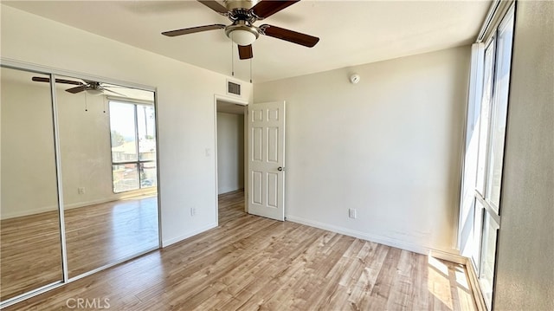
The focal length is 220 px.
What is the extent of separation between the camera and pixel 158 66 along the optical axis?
2.81m

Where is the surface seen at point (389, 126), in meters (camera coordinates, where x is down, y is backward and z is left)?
(-0.37, -2.91, -1.48)

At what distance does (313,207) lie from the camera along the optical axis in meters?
3.63

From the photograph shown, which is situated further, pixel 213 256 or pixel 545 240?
pixel 213 256

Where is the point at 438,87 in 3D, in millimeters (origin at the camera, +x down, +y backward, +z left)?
(-784, -2582, -1875)

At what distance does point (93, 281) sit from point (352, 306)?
2.48 m

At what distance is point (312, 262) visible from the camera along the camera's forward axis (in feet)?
8.46

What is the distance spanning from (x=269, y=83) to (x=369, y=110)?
1800mm

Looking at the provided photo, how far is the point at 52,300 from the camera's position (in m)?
1.94

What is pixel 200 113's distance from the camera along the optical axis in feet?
10.9

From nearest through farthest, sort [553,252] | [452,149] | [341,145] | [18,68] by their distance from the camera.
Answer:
[553,252], [18,68], [452,149], [341,145]

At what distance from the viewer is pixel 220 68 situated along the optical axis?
10.9 ft

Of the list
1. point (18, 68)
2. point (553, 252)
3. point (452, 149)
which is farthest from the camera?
point (452, 149)

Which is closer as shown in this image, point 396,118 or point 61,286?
point 61,286

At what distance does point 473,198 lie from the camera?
238cm

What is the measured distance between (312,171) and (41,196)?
10.9 feet

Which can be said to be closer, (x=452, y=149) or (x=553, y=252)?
(x=553, y=252)

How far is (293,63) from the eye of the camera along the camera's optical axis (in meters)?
3.06

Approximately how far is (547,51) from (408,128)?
74.0 inches

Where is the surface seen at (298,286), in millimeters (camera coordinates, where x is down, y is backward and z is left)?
(1274, -2168, -207)

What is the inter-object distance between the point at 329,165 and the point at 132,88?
281cm

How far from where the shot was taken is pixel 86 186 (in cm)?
256

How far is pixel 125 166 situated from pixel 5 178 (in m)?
1.01
